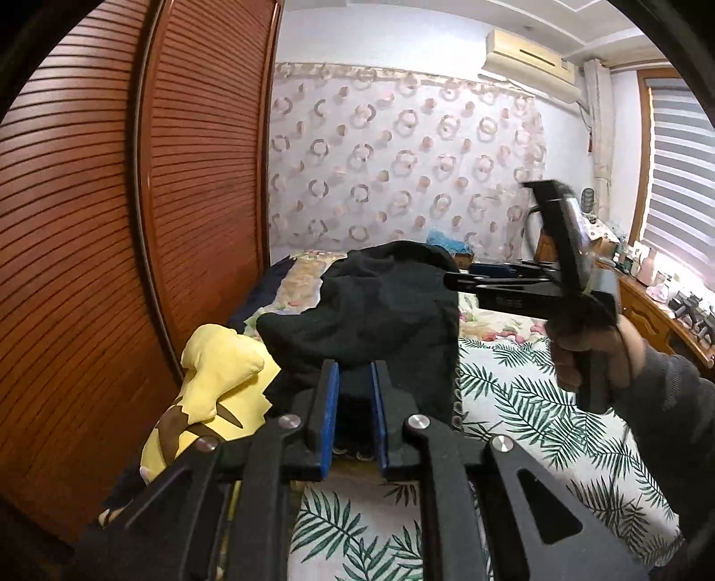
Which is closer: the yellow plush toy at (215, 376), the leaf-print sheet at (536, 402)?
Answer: the leaf-print sheet
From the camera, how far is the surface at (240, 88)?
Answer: approximately 26.9 inches
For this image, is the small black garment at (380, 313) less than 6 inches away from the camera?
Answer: no
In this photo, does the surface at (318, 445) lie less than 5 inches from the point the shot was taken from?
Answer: yes
